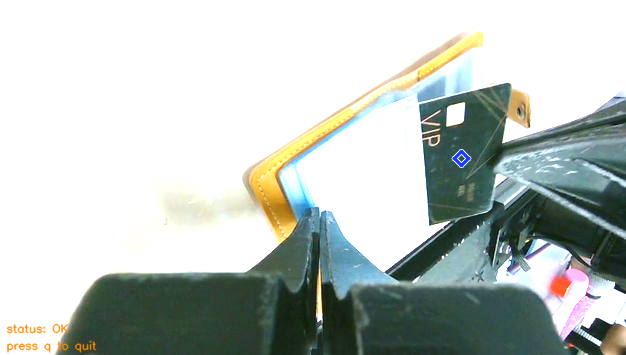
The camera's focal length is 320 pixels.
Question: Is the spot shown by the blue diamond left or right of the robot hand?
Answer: right

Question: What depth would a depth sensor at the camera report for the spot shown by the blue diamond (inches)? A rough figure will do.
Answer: 7 inches

